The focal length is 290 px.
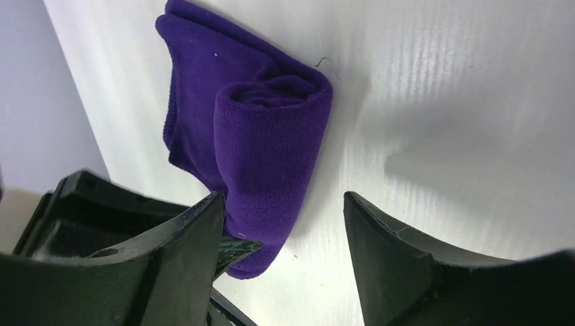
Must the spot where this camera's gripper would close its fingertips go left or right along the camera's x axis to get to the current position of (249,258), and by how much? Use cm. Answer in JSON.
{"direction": "left", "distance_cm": 2.5}

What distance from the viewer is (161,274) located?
0.075 metres

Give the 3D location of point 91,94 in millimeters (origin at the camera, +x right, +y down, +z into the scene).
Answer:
(-340, -122, 509)

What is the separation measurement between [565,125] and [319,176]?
120mm

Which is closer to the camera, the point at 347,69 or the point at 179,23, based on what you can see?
the point at 347,69

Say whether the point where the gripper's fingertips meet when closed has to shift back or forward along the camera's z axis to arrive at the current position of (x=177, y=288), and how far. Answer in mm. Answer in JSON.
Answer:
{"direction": "back", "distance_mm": 64}

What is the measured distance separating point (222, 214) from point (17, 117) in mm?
657

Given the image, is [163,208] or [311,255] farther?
[311,255]

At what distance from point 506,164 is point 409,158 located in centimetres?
4.0

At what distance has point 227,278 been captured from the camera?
37.0 cm

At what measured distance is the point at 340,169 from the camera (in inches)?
7.05

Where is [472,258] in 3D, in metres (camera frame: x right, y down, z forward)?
(0.042, 0.021, 0.066)

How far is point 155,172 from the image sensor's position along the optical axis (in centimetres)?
41.7

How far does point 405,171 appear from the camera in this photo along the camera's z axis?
149mm

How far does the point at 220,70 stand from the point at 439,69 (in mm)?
144

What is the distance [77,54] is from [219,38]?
1.397ft

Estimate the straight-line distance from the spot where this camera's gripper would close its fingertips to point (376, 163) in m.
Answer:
0.055

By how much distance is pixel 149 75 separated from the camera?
1.050 feet

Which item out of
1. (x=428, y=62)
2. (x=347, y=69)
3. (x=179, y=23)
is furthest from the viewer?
(x=179, y=23)

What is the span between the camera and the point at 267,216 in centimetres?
17.7

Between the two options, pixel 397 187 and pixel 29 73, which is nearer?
pixel 397 187

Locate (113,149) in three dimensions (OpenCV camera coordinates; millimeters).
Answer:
(-317, -28, 536)

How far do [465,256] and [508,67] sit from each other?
0.079 metres

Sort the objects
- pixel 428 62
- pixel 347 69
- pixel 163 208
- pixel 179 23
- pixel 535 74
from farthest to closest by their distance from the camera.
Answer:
1. pixel 179 23
2. pixel 163 208
3. pixel 347 69
4. pixel 428 62
5. pixel 535 74

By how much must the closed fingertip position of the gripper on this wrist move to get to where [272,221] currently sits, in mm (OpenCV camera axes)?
(-6, 18, 30)

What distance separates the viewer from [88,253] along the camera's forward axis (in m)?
0.152

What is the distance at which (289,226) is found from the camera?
0.619ft
